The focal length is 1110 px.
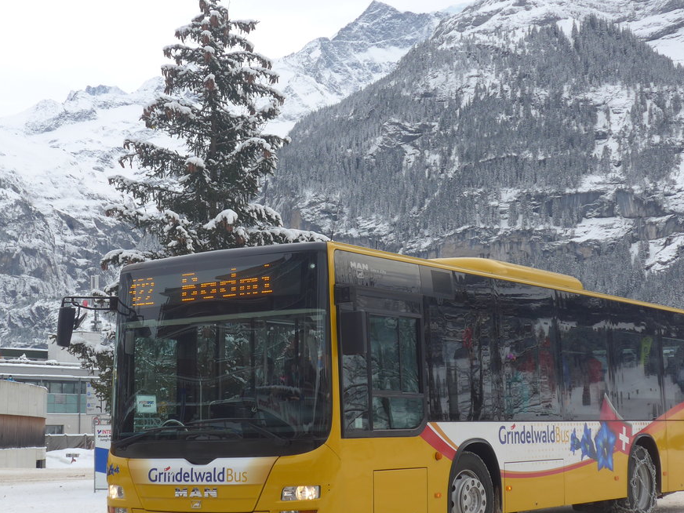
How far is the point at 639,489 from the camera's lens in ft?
46.6

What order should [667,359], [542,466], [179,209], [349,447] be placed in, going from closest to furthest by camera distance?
1. [349,447]
2. [542,466]
3. [667,359]
4. [179,209]

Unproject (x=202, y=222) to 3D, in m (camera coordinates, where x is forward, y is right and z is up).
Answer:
(22.07, -2.76, 0.68)

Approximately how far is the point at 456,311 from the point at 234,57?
1285cm

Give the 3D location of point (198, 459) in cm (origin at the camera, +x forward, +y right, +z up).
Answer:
(982, -127, -180)

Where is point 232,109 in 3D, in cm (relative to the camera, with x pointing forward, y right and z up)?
(2379, -233, 313)

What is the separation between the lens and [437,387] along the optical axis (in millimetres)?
10701

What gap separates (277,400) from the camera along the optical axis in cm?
958

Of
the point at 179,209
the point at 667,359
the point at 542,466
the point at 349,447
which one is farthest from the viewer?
the point at 179,209

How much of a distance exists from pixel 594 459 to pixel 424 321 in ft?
12.1

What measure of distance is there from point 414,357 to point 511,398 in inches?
72.5

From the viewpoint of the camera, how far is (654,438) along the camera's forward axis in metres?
14.6

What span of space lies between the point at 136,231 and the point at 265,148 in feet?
13.5

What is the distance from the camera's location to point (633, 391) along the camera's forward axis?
14204mm

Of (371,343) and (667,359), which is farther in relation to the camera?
(667,359)

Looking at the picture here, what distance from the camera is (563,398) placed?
12727 millimetres

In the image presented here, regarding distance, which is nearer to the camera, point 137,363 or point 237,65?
point 137,363

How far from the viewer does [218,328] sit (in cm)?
1009

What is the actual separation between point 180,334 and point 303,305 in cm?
130

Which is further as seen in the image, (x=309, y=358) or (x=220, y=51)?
(x=220, y=51)

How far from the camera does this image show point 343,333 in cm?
952

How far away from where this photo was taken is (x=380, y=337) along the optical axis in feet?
33.3

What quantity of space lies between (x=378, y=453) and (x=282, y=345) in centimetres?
130
